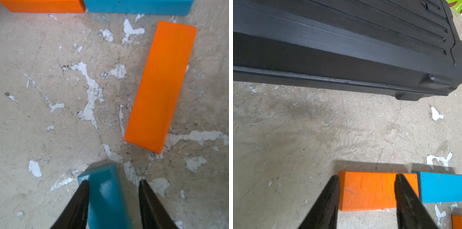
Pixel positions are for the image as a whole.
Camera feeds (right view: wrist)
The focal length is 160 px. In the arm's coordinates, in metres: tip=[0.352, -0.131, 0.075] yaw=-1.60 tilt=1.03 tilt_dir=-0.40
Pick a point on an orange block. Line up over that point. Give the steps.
Orange block: pixel (370, 190)
Where the gripper would land: (333, 181)
Gap right in the image ≈ 0.030 m
Gap up in the image ≈ -0.007 m
Image right, in the arm's axes = (cos(yaw), sin(yaw)) = (cos(-1.60), sin(-1.60)) = (-0.029, -1.000)
Image up, in the arm's axes = (-sin(yaw), cos(yaw)) = (1.000, -0.029)
Move = gap right * image right + gap up * image up = 0.030 * (-0.029, -1.000) + (-0.007) * (1.000, -0.029) = (-0.008, -0.030) m
Goal = tip + move = (0.352, -0.131) + (-0.008, -0.030) = (0.344, -0.161) m
Length of the move = sqrt((-0.008)^2 + (-0.030)^2) = 0.031 m
Lined up already (within 0.02 m)? 0.031 >= 0.02, so no
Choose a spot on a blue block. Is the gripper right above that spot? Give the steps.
Blue block: pixel (443, 187)
Where the gripper would land: (333, 181)
Gap right in the image ≈ 0.134 m
Gap up in the image ≈ -0.008 m
Image right, in the arm's axes = (cos(yaw), sin(yaw)) = (cos(-1.60), sin(-1.60)) = (-0.029, -1.000)
Image up, in the arm's axes = (-sin(yaw), cos(yaw)) = (1.000, -0.029)
Move = gap right * image right + gap up * image up = 0.134 * (-0.029, -1.000) + (-0.008) * (1.000, -0.029) = (-0.012, -0.134) m
Goal = tip + move = (0.352, -0.131) + (-0.012, -0.134) = (0.340, -0.265) m
Length of the move = sqrt((-0.012)^2 + (-0.134)^2) = 0.135 m
Lined up (within 0.02 m)? 0.135 >= 0.02, so no
